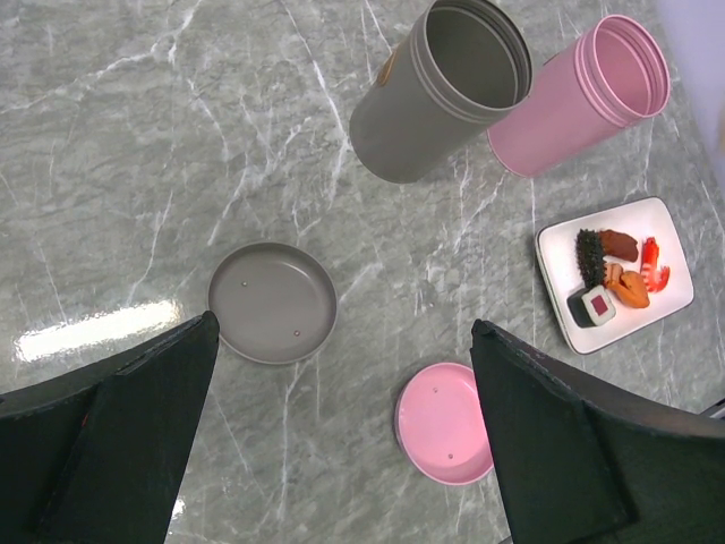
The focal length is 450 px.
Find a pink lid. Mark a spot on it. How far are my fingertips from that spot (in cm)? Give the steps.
Where the fingertips would meet: at (343, 327), depth ≈ 14.9 cm
Pink lid: at (443, 422), depth ≈ 44.1 cm
Forward = object depth - fingertip depth = 44.1 - 14.9 = 29.2 cm
Right of the fingertips ≈ 8.8 cm
Down from the fingertips ≈ 12.9 cm
Total distance = √(forward² + right² + down²) = √(29.2² + 8.8² + 12.9²) = 33.1 cm
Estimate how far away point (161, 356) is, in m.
0.110
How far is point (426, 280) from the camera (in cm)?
47.3
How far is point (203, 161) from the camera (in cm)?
40.5
